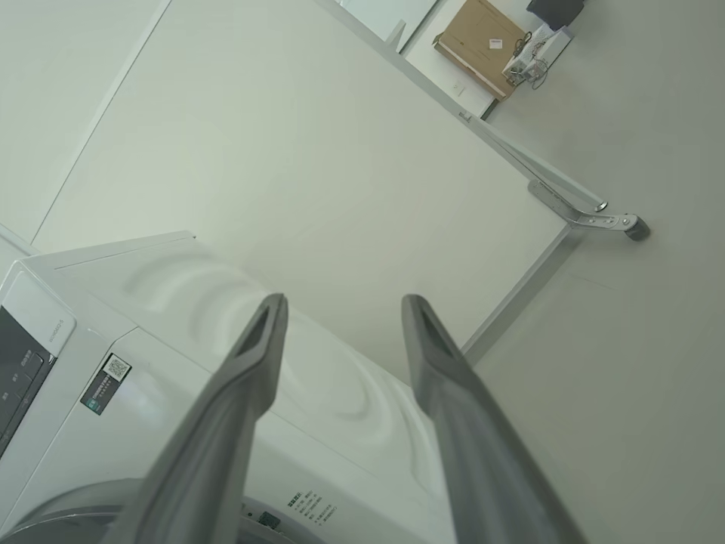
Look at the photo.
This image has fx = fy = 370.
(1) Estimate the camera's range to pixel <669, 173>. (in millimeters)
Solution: 912 millimeters
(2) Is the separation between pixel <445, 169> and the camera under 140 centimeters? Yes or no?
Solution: yes
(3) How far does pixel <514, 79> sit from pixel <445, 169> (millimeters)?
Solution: 2228 millimeters
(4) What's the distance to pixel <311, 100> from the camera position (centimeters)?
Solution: 93 centimeters
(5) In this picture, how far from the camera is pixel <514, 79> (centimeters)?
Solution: 273 centimeters
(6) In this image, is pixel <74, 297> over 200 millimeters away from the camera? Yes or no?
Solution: yes
